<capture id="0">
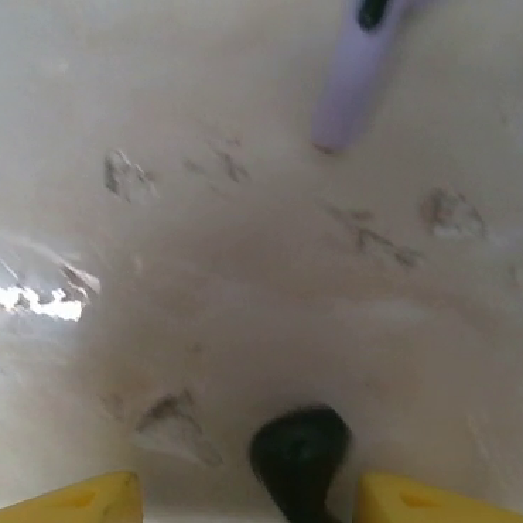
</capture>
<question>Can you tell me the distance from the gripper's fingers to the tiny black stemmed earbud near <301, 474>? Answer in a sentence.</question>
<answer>The distance separating the tiny black stemmed earbud near <301, 474> from the fingertips is 10 millimeters.</answer>
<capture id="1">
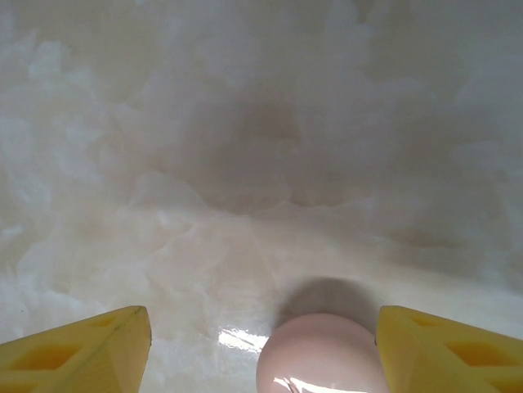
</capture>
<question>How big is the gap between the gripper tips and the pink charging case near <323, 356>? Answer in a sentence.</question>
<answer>Distance from the claw tips to the pink charging case near <323, 356> is estimated at 28 millimeters.</answer>
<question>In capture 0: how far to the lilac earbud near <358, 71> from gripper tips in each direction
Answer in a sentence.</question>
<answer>Your fingertips get to the lilac earbud near <358, 71> if you move the hand 13 millimeters to the right, 67 millimeters up and 3 millimeters forward.</answer>
